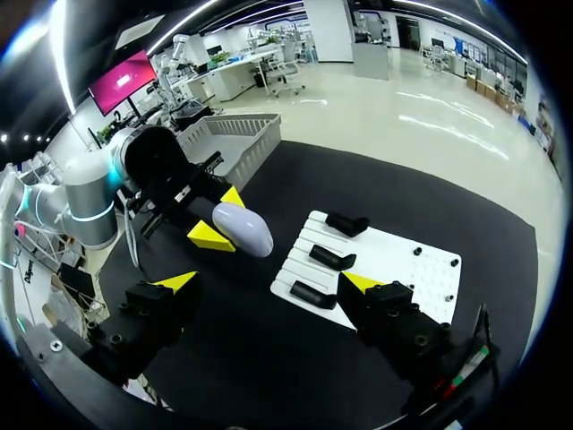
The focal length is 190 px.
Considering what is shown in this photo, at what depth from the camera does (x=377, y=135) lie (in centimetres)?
159.4

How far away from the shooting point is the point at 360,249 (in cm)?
26.7

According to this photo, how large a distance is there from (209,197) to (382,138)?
1887 mm

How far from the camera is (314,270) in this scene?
0.268m

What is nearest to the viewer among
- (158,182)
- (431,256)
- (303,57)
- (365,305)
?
(365,305)

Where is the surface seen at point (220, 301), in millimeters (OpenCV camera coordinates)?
(-89, 150, 273)

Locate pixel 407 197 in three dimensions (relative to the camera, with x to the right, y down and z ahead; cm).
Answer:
(25.1, -2.2, 29.7)

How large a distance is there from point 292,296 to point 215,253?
163 mm

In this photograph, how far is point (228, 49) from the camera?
13.691ft

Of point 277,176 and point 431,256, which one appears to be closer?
point 431,256

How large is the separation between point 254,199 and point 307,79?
148.39 inches

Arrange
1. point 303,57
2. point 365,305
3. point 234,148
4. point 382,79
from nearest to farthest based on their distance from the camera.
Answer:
point 365,305 → point 234,148 → point 382,79 → point 303,57

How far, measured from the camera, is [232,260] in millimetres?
315

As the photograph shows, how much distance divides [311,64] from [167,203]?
5.605 meters

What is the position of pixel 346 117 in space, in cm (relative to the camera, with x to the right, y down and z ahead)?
(81.3, -105.6, 190.4)

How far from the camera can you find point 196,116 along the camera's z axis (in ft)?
5.520

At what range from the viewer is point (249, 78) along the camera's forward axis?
3330 mm

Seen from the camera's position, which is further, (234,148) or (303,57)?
(303,57)

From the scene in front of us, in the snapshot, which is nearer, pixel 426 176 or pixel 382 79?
pixel 426 176

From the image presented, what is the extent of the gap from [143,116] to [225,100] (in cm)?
264.0

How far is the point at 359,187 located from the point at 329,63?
525.6 centimetres

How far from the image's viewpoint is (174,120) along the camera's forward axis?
200.7 centimetres

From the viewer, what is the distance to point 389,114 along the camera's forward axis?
1.796 meters
